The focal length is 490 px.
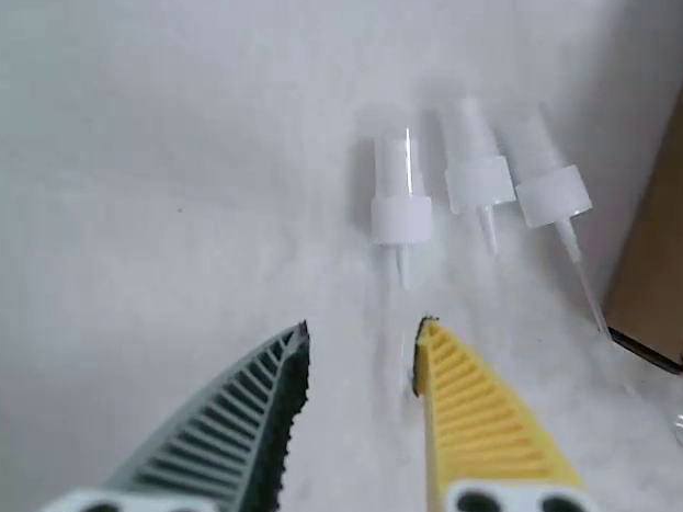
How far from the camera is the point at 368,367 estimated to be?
0.674ft

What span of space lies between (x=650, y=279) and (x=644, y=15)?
103mm

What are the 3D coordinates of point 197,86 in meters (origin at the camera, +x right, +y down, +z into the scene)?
(-0.058, -0.069, 0.201)

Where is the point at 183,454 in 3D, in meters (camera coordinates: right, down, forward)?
(-0.028, 0.035, 0.088)

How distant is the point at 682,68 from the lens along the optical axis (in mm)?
193

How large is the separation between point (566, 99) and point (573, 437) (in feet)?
0.45

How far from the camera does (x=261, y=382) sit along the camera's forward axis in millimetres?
108

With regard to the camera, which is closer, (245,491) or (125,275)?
(245,491)

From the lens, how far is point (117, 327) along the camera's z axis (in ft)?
0.68

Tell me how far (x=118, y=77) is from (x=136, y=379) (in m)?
0.12

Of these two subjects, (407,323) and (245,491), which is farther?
(407,323)

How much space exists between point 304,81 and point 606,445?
194 mm

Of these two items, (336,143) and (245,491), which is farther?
(336,143)

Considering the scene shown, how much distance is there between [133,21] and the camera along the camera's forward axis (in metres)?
0.20

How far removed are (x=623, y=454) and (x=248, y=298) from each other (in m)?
0.17

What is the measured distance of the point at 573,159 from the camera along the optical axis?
19.8cm

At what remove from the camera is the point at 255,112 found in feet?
0.66

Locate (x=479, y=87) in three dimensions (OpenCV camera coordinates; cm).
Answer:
(5.4, -6.7, 19.6)

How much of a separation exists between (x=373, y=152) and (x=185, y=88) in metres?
0.08

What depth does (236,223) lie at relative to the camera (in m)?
0.20

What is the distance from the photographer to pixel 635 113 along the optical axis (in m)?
0.20
